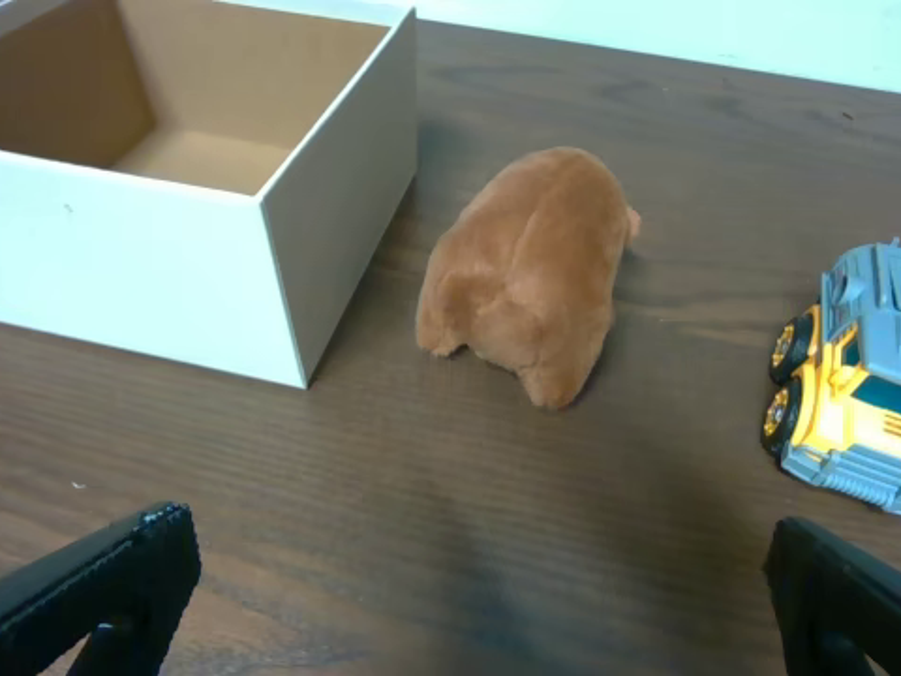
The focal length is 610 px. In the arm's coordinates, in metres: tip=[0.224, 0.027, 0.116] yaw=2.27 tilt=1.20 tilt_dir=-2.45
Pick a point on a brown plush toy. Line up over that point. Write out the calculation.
Brown plush toy: pixel (526, 254)
Spot straight below the gripper: below the picture
Error right in the picture: about 0.019 m
Error up in the picture: about 0.144 m
Picture right, in the arm's axes = (cos(yaw), sin(yaw)) = (cos(2.27), sin(2.27)) = (-0.644, 0.765)
Picture up, in the arm's axes = (-sin(yaw), cos(yaw)) = (-0.765, -0.644)
Move = error right * picture right + error up * picture up = 0.019 * (-0.644, 0.765) + 0.144 * (-0.765, -0.644) = (-0.122, -0.078) m
Target = tip + move = (0.224, 0.027) + (-0.122, -0.078) = (0.102, -0.051) m
Length of the move = sqrt((-0.122)^2 + (-0.078)^2) = 0.145 m
Lined up before moving (within 0.02 m)? 0.145 >= 0.02, so no
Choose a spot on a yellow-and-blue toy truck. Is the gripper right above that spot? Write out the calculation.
Yellow-and-blue toy truck: pixel (871, 357)
Spot straight below the gripper: below the picture
Error right in the picture: about 0.144 m
Error up in the picture: about 0.108 m
Picture right, in the arm's axes = (cos(yaw), sin(yaw)) = (cos(2.27), sin(2.27)) = (-0.644, 0.765)
Picture up, in the arm's axes = (-sin(yaw), cos(yaw)) = (-0.765, -0.644)
Move = error right * picture right + error up * picture up = 0.144 * (-0.644, 0.765) + 0.108 * (-0.765, -0.644) = (-0.175, 0.041) m
Target = tip + move = (0.224, 0.027) + (-0.175, 0.041) = (0.049, 0.068) m
Length of the move = sqrt((-0.175)^2 + 0.041^2) = 0.180 m
Lined up (within 0.02 m)? 0.180 >= 0.02, so no
